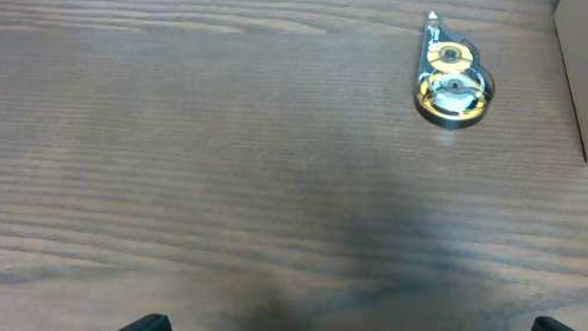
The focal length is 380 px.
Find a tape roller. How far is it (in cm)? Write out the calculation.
Position in the image: (454, 90)
Opposite edges: (418, 66), (492, 78)
Span in pixels = sqrt((492 - 418)^2 + (78 - 66)^2) = 75 px
Real span: about 4.6 cm
Depth = focal length * real span / span in pixels = 380 * 4.6 / 75 = 23.3 cm
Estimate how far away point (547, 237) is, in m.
0.195
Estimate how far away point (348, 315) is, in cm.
17.8
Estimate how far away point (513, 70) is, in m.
0.253
